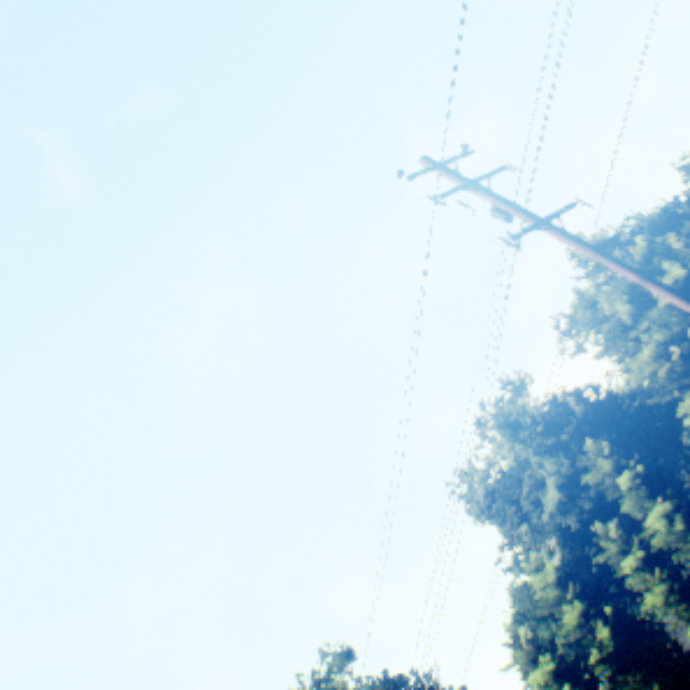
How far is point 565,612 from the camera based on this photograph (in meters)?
44.6

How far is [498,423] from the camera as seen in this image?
201 feet

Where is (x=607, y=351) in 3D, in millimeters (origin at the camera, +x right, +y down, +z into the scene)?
(20194, 190, 55117)

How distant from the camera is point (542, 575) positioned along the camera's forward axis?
4556cm

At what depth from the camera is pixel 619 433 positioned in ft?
221

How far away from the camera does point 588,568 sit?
189 feet

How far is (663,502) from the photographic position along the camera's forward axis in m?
49.9

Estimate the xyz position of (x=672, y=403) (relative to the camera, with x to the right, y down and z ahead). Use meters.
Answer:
(32.16, 5.16, 70.84)

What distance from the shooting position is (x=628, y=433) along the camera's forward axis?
215 ft

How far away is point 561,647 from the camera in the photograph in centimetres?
6230

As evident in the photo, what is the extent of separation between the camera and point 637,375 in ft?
180

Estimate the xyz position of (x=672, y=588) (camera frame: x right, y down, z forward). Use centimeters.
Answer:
(2005, 1415, 4589)
